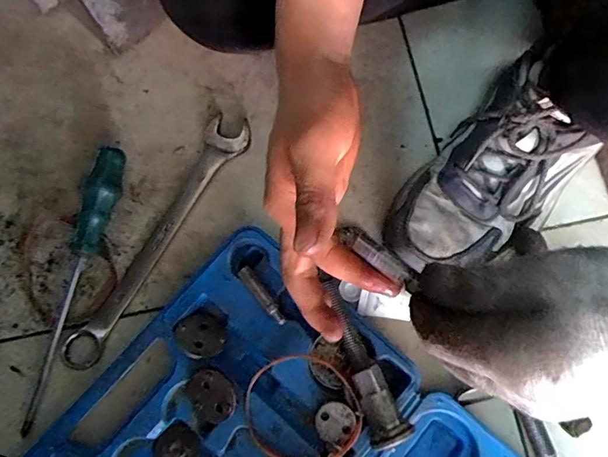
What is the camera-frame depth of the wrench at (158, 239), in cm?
41.8
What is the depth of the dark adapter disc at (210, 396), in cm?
36.1
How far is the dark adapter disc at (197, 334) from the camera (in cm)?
37.7
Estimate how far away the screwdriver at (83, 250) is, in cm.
39.9
